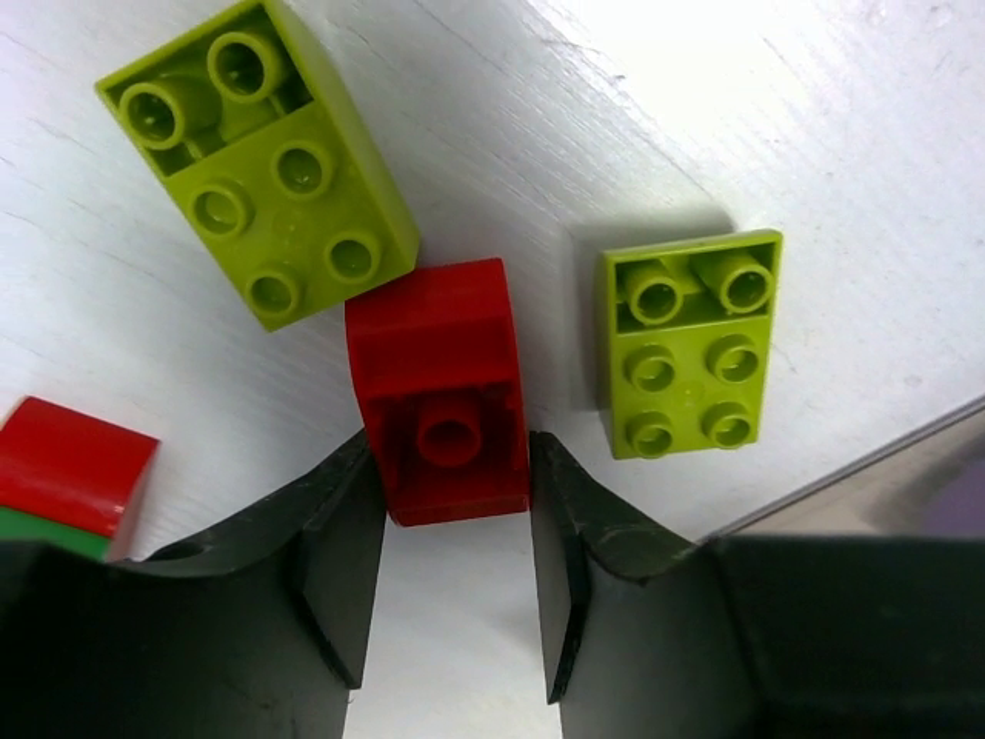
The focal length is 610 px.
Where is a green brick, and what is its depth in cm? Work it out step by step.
Location: (240, 116)
Endpoints: (184, 215), (359, 117)
Apparent size = √((359 - 184)² + (215 - 117)²) = 201 px
True size ≈ 3.4 cm
Distance = focal length · true size / apparent size = 610 · 3.4 / 201 = 10.3 cm
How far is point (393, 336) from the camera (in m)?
0.113
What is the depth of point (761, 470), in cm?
15.9
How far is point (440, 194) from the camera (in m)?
0.119
